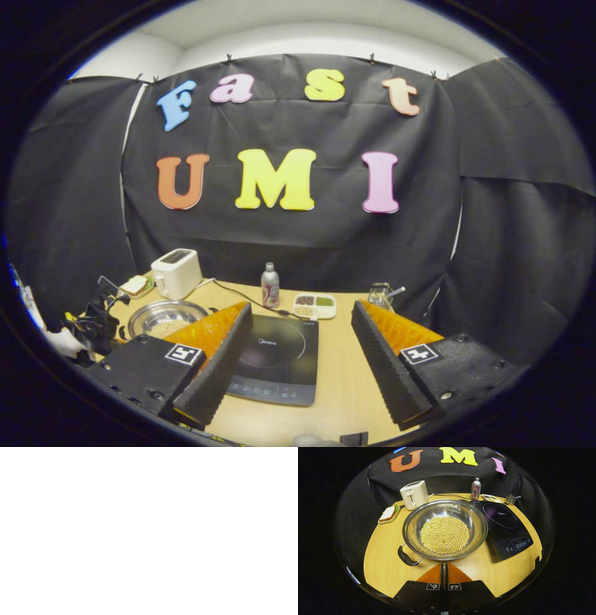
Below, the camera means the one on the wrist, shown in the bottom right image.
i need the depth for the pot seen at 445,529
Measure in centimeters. about 25.7 centimeters
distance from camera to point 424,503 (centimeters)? about 37.6 centimeters
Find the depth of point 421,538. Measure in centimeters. about 23.3 centimeters
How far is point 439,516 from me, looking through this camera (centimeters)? about 28.2 centimeters
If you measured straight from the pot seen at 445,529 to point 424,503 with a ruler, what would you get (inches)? about 9.5 inches
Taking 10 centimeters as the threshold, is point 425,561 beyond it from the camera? yes
